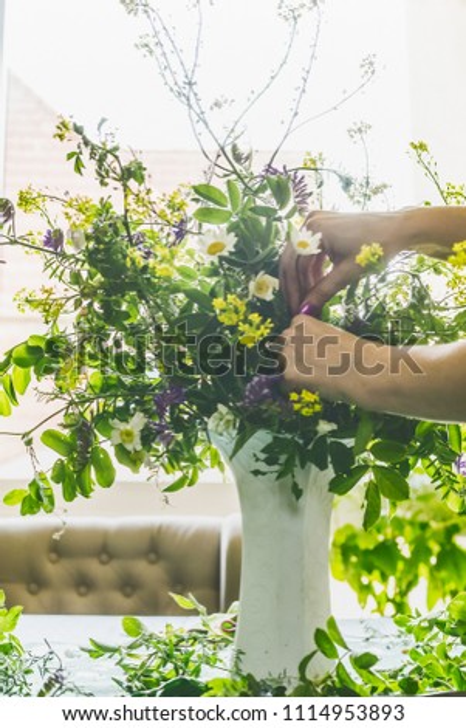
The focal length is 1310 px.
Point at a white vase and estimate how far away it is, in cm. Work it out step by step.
Location: (280, 564)
Endpoints: (268, 434), (290, 679)
Size in pixels = sqrt((290 - 268)^2 + (679 - 434)^2) = 246 px
Physical size ≈ 24.0 cm
Depth = focal length * physical size / size in pixels = 1310 * 24.0 / 246 = 127.8 cm
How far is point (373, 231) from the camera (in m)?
1.31
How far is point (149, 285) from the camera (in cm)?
128.1
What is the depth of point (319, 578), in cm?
129.8
